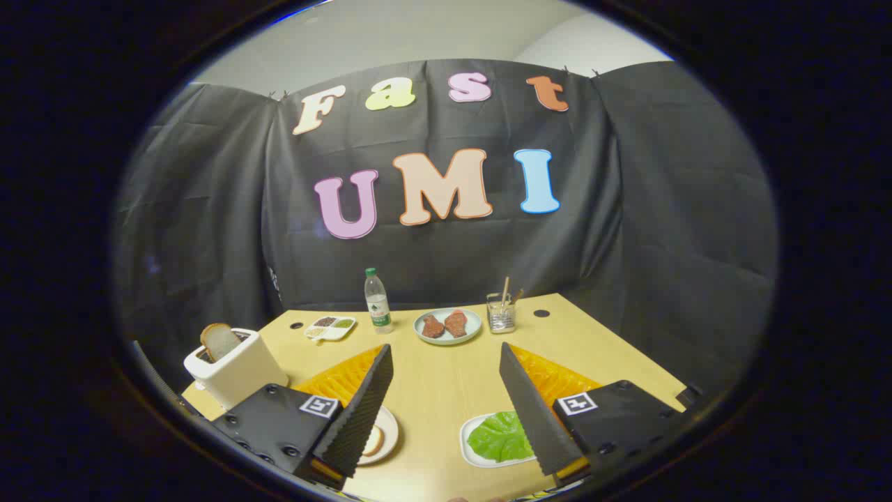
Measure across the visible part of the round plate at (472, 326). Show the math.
Actual span: about 21.2 cm
Edges: (413, 326), (481, 326)
Span in pixels = 481 - 413 = 68 px
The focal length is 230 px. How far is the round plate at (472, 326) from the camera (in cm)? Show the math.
Depth = focal length * actual span / span in pixels = 230 * 21.2 / 68 = 71.7 cm
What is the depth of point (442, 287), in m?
0.952
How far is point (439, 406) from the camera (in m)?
0.366
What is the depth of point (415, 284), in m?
0.947
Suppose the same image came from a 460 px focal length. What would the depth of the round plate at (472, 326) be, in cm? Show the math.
Depth = focal length * actual span / span in pixels = 460 * 21.2 / 68 = 143.4 cm
